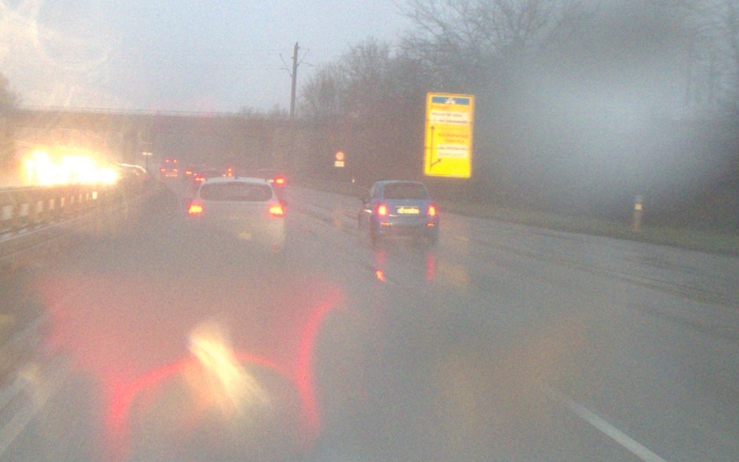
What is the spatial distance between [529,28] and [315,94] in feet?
38.5

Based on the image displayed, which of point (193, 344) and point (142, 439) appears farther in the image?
point (193, 344)

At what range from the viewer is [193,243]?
1766 centimetres

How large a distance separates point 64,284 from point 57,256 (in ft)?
14.9

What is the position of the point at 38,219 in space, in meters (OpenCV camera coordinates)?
(-5.06, -0.16, 16.96)

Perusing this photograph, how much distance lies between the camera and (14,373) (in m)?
8.56

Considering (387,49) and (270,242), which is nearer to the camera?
(270,242)

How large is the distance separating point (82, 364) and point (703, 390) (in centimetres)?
481

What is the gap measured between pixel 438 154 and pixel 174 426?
178 ft

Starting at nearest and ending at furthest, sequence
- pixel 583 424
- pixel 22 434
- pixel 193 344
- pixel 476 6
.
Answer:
1. pixel 22 434
2. pixel 583 424
3. pixel 193 344
4. pixel 476 6

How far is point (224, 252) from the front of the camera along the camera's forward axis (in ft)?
58.0

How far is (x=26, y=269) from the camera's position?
16.4 meters

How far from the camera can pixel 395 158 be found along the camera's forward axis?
61.1m

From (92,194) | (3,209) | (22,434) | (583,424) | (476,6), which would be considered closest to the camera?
(22,434)

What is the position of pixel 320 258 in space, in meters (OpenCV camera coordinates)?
(-0.78, 0.41, 17.96)

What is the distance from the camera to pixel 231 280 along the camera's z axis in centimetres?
1775

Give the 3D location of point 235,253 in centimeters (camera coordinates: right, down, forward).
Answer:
(-212, 34, 1776)

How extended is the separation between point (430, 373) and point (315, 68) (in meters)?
16.7

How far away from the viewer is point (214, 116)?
58.1 feet

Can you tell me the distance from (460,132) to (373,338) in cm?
1154

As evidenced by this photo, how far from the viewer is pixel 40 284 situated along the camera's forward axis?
14.4 m

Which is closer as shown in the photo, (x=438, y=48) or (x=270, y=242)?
(x=270, y=242)

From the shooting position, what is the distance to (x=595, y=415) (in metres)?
7.85
